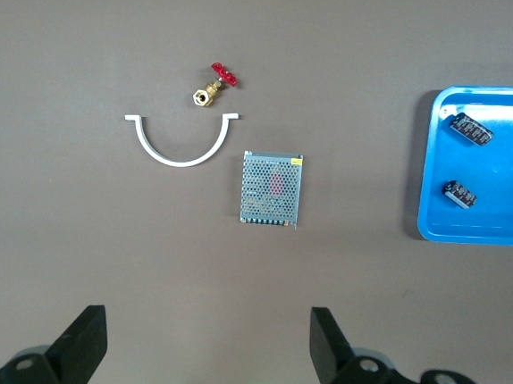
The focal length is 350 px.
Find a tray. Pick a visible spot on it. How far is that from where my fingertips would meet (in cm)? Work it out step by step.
Where the fingertips would meet: at (208, 325), depth ≈ 16.4 cm
Tray: at (482, 168), depth ≈ 60.1 cm
Forward = object depth - fingertip depth = 60.1 - 16.4 = 43.7 cm
Right of the fingertips ≈ 45.2 cm
Down from the fingertips ≈ -10.9 cm
Total distance = √(forward² + right² + down²) = √(43.7² + 45.2² + (-10.9)²) = 63.8 cm
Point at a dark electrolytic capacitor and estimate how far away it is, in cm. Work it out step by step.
Position in the image: (454, 190)
Edge pixels: (446, 184), (473, 205)
Span in the image = √((473 - 446)² + (205 - 184)²) = 34 px
Physical span ≈ 5.8 cm
Depth = focal length × physical span / span in the image = 350 × 5.8 / 34 = 59.7 cm
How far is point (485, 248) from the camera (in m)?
0.63
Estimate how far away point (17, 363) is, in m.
0.10
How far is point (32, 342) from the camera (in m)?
0.71
